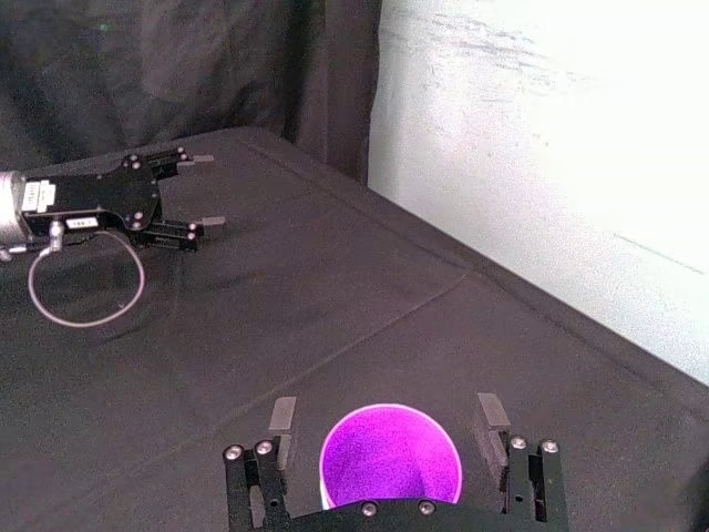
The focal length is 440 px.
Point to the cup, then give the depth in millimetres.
[391, 454], 246 millimetres

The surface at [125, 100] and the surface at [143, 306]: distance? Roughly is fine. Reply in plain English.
The distance is about 456 millimetres.

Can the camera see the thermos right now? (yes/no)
No.

